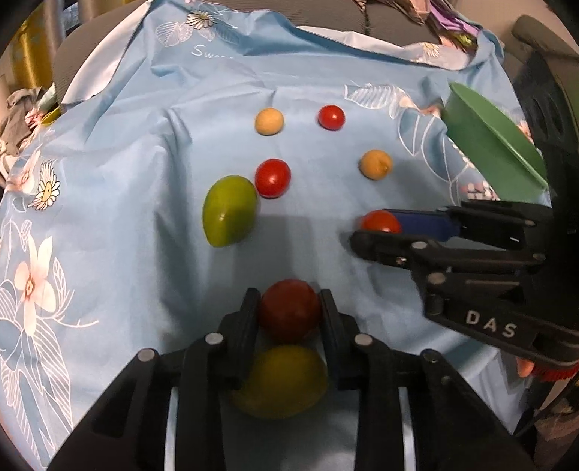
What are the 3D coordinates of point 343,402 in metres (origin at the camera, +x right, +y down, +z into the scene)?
(0.026, 0.081, 0.088)

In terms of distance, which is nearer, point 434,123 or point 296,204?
point 296,204

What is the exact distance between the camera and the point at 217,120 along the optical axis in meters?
0.19

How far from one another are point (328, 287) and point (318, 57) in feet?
1.51

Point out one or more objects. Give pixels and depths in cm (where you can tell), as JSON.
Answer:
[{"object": "blue floral cloth", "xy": [122, 162], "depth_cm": 13.8}, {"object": "dark red tomato", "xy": [289, 309], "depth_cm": 9.9}, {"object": "green plastic bowl", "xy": [489, 150]}, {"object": "yellow-green fruit", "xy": [281, 381], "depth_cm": 7.9}, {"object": "glossy green fruit", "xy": [229, 210], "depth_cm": 12.4}]

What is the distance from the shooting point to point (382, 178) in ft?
0.62

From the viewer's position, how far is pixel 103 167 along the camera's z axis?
137mm

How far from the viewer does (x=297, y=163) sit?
186mm

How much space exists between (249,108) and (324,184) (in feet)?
0.36

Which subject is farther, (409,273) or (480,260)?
(409,273)

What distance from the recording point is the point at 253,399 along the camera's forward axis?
0.07 metres

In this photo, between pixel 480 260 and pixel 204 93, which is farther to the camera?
pixel 204 93

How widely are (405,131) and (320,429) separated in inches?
11.05

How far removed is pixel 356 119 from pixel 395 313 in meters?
0.21

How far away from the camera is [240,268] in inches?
5.29

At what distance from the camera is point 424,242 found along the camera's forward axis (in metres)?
0.09

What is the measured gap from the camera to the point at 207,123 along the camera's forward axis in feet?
0.63

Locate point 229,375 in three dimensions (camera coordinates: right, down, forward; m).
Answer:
(-0.020, 0.046, 0.063)
